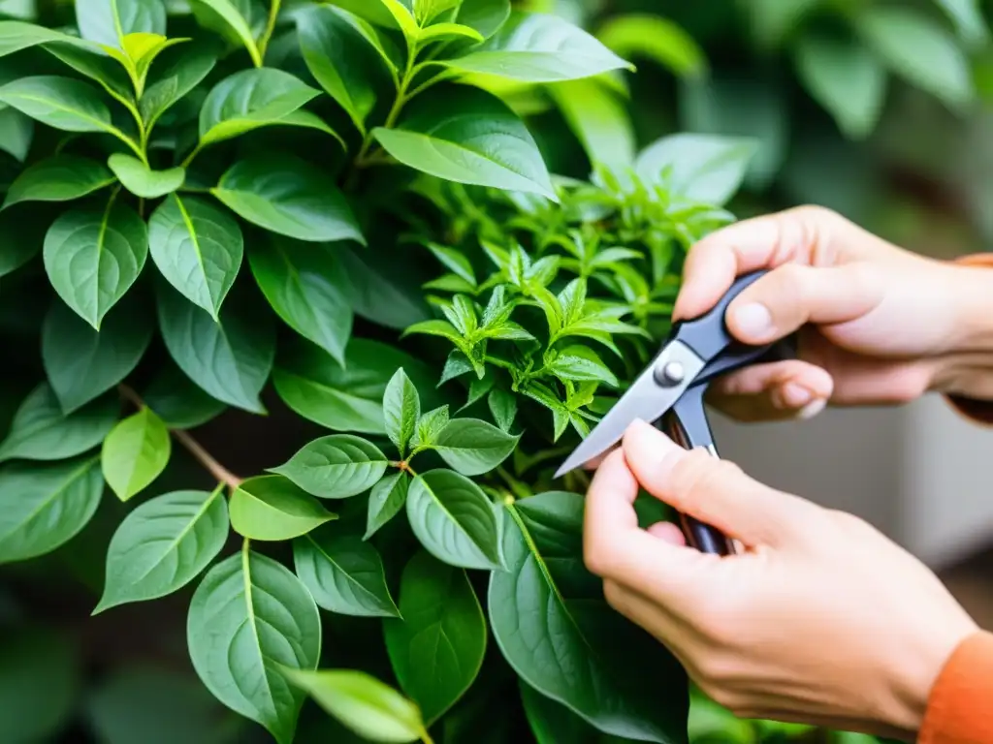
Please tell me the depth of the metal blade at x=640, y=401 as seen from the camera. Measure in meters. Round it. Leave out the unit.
0.45
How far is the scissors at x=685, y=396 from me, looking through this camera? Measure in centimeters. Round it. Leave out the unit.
46
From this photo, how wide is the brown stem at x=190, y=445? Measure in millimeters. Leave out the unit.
4
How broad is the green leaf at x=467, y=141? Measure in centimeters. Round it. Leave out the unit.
3
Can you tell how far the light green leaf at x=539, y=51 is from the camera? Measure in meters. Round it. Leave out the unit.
0.45
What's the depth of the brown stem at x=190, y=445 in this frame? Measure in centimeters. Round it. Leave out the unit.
48
